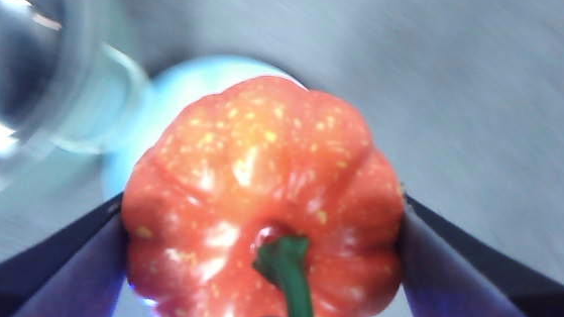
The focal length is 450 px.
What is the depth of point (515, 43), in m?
0.447
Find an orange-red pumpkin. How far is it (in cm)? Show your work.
Pixel: (261, 207)
Opposite edges: (122, 216), (401, 216)
Size in pixels = 401 - 122 = 279 px
Actual size: about 6.8 cm
Distance = focal length * actual size / size in pixels = 450 * 6.8 / 279 = 11.0 cm
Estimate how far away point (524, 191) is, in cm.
42.9
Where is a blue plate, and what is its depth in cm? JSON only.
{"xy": [168, 90], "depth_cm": 39.5}
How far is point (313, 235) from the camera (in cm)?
10.3
